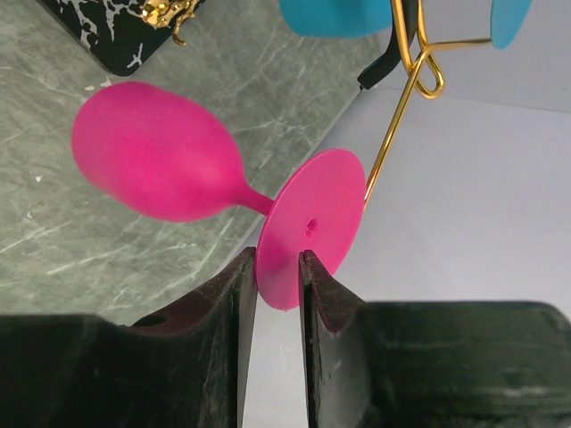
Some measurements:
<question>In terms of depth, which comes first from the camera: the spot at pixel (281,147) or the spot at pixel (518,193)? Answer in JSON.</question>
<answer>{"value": "spot at pixel (518,193)"}</answer>
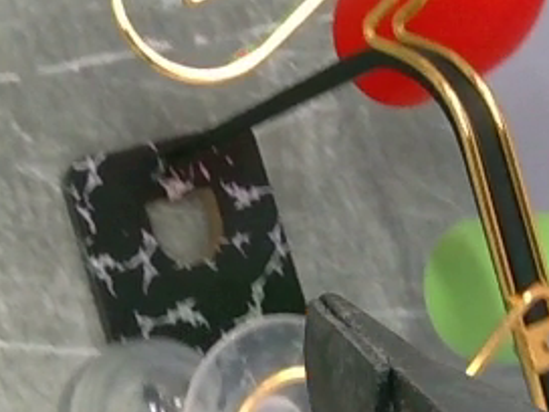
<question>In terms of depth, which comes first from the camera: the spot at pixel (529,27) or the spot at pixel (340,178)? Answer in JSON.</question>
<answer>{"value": "spot at pixel (529,27)"}</answer>
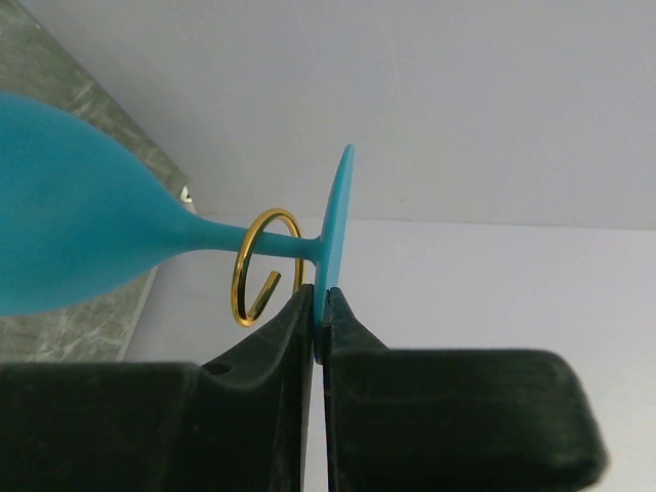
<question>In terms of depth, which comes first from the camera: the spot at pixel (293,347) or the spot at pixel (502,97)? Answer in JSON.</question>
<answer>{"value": "spot at pixel (293,347)"}</answer>
